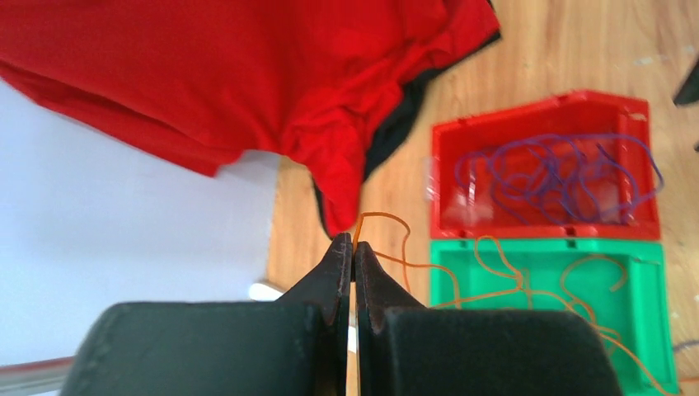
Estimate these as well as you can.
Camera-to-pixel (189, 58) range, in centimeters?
From the viewpoint of this photo, pixel (189, 58) is 40.9 cm away.
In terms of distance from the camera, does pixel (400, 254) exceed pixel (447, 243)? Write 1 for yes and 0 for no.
1
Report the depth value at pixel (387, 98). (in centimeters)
Pixel (387, 98) is at a depth of 48.0 cm.
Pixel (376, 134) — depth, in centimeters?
Pixel (376, 134) is at a depth of 49.7 cm.
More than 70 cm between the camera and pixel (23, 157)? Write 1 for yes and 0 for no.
0
